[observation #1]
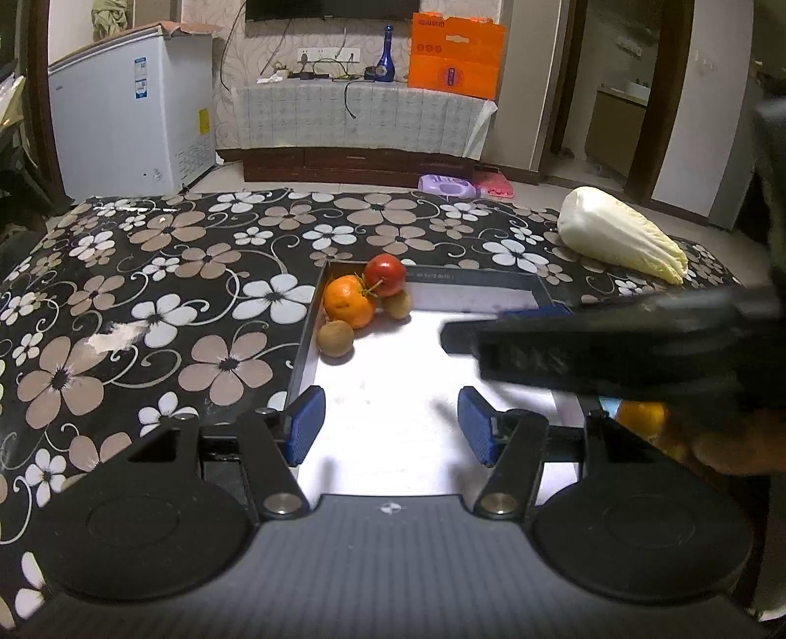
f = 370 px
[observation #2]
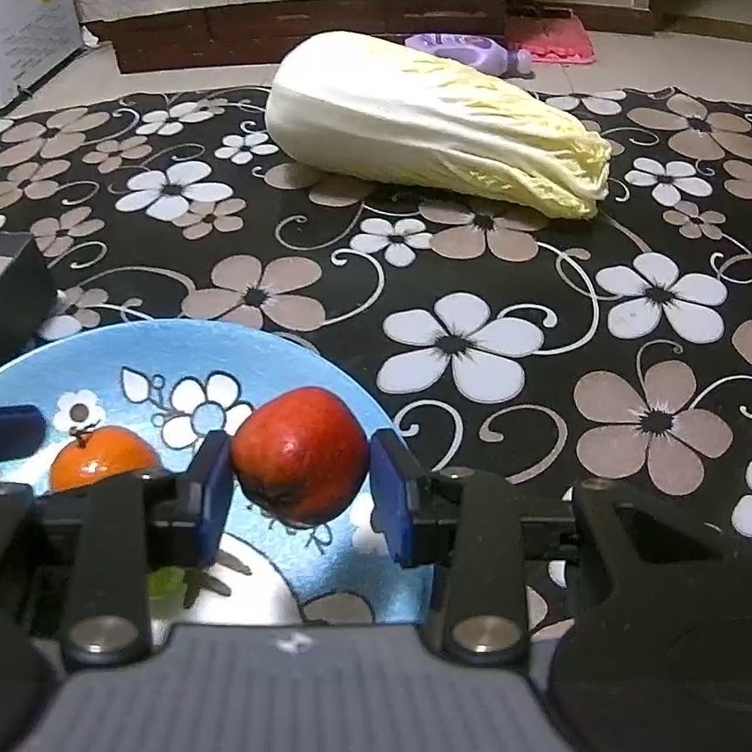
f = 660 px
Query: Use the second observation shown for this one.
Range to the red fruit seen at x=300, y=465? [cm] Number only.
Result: 13
